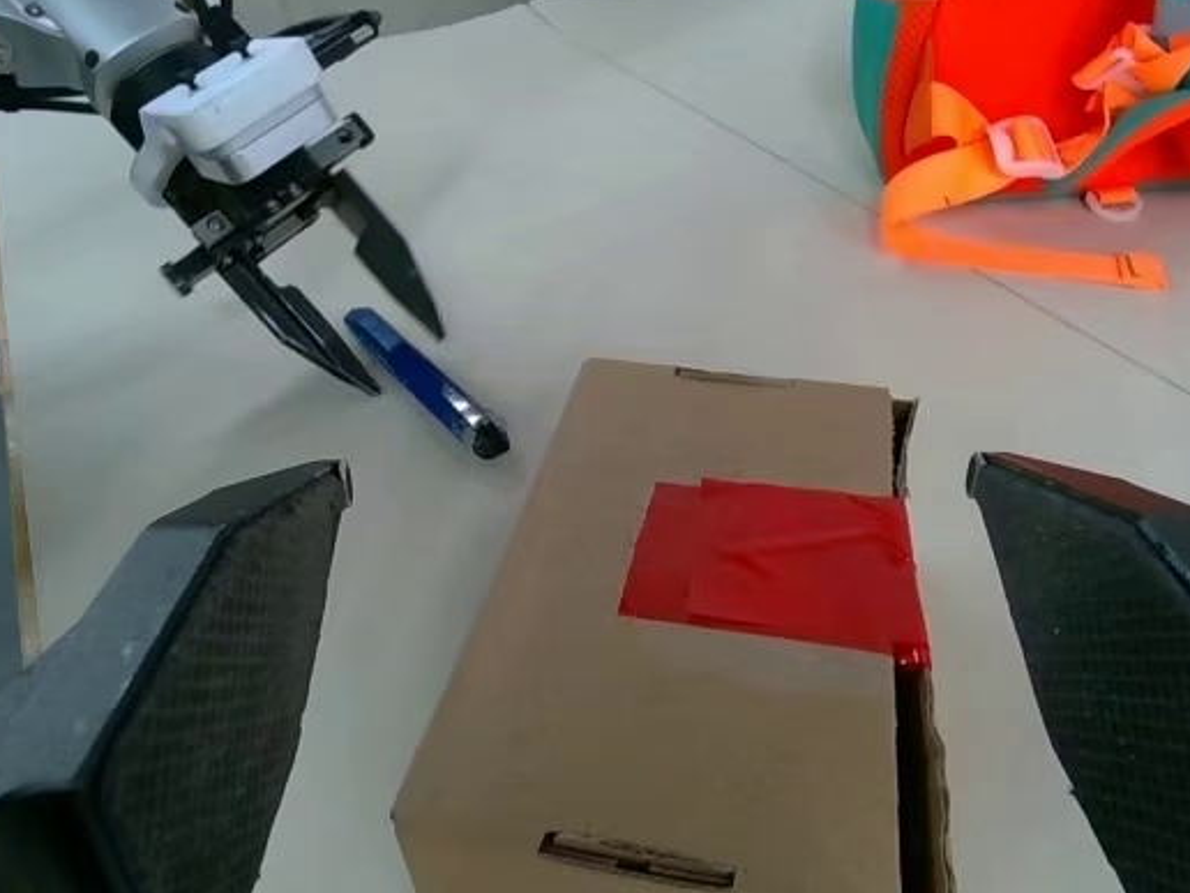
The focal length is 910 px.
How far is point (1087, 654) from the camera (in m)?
0.08
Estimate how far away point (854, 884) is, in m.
0.14
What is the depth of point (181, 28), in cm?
31.0
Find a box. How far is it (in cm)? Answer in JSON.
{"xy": [683, 739], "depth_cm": 16.7}
